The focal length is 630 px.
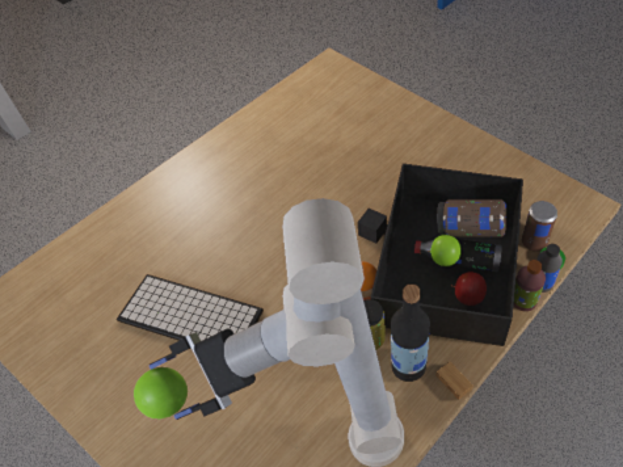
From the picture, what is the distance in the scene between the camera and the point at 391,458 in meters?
1.199

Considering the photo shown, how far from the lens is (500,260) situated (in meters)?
1.481

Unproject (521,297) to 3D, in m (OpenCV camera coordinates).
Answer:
(0.468, 0.142, 1.355)

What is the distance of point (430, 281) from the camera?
4.813ft

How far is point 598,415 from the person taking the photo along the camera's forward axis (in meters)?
1.944

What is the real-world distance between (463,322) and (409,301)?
25.5 centimetres

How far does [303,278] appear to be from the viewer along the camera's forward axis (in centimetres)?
69.8

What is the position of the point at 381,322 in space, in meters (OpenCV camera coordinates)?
(0.145, 0.185, 1.299)

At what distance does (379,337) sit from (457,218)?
0.317 m

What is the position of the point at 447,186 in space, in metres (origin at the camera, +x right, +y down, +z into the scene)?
(0.345, -0.118, 1.566)

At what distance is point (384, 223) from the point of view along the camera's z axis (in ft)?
5.078

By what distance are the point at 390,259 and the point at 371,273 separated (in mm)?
105

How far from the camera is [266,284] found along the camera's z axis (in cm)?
151.8

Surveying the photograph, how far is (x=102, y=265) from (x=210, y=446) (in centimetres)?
55.5

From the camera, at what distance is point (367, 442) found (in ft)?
3.700

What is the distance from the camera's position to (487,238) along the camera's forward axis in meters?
1.526
